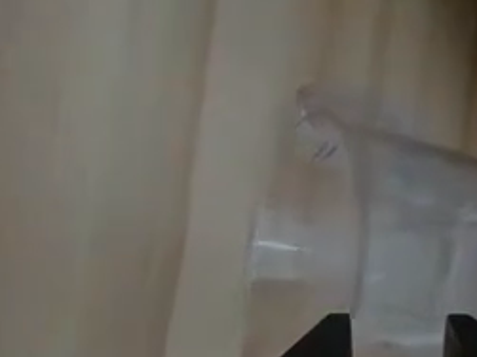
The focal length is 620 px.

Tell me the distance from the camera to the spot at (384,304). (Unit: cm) 18.3
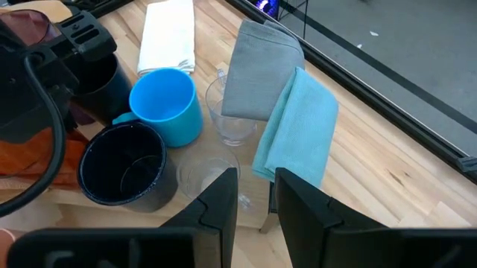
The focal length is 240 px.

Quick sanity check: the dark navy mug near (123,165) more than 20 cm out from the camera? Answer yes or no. Yes.
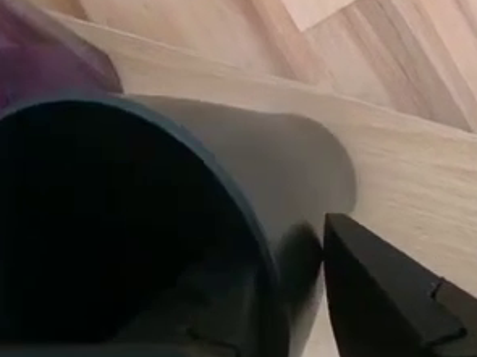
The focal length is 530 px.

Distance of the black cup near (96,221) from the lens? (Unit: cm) 14.0
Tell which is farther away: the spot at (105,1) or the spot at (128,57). spot at (105,1)
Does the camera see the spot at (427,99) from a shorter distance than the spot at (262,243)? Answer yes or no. No.
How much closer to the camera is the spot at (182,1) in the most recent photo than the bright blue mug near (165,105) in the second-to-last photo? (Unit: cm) 10.5
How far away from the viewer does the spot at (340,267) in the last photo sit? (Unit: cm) 9.5
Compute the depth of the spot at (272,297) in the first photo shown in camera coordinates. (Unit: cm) 17.9
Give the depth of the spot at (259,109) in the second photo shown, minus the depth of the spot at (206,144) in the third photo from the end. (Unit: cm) 7.3
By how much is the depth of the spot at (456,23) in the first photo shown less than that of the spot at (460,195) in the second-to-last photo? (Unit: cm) 18.2
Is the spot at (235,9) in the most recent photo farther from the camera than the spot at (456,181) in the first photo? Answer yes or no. Yes.
